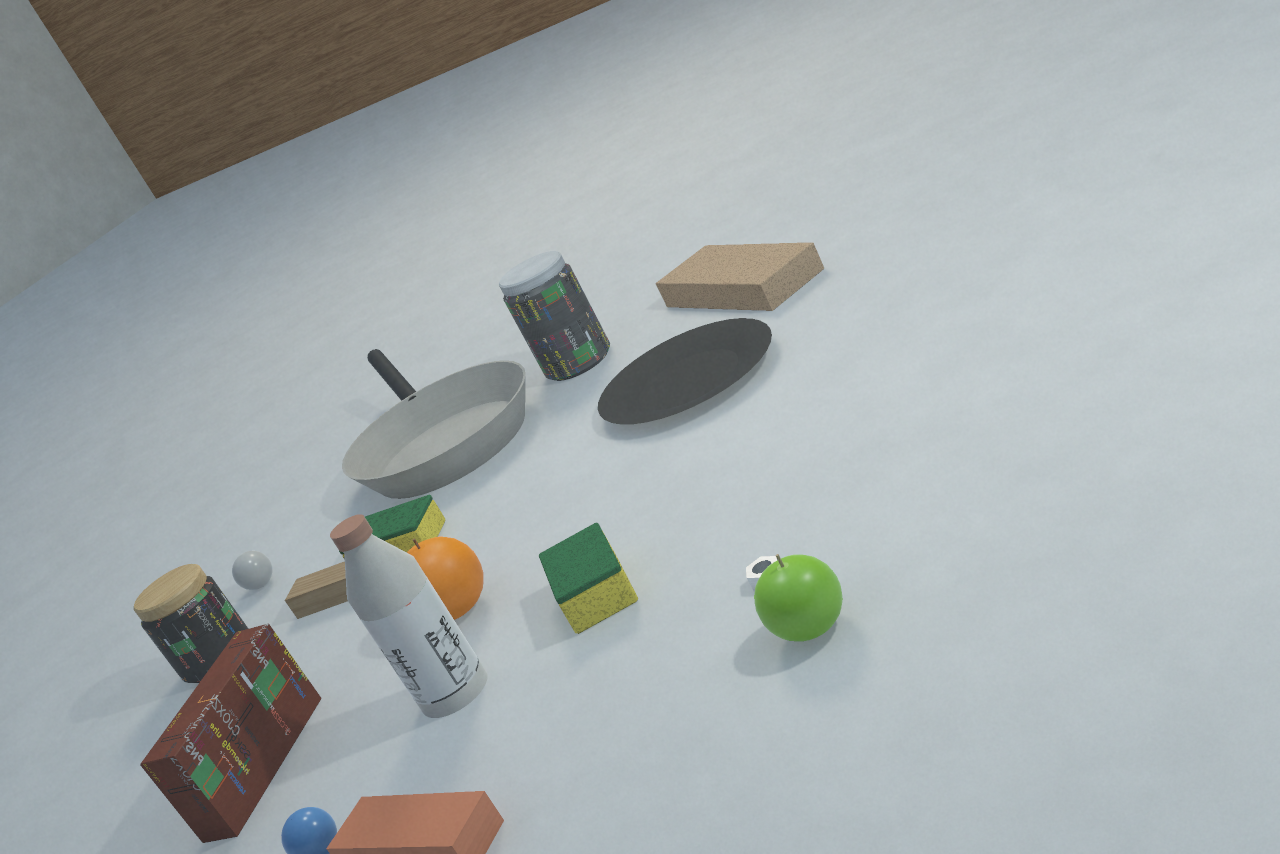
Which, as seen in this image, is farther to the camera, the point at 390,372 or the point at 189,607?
the point at 390,372

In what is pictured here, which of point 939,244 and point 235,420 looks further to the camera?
point 235,420

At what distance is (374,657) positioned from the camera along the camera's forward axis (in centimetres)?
121.2

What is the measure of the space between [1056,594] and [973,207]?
721mm

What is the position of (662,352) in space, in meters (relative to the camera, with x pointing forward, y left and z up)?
(1.497, -0.025, 0.083)

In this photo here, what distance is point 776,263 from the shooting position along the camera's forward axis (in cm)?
151.0

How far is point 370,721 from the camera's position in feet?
3.670

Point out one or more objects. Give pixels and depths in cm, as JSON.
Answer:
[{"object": "jar", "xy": [188, 620], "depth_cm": 129.4}]

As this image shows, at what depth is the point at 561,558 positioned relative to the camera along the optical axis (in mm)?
1129

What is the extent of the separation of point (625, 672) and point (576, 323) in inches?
24.94

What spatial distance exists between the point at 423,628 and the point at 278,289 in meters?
1.890

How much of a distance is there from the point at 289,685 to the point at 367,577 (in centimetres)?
19.5

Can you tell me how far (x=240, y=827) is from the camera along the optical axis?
106.2cm

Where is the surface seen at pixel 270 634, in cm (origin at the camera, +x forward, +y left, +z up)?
(115.2, 31.9, -17.9)

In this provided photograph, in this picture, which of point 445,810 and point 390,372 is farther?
point 390,372

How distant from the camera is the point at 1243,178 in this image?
4.122ft

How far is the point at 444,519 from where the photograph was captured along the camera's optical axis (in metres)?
1.395

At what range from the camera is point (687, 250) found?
1.808 metres
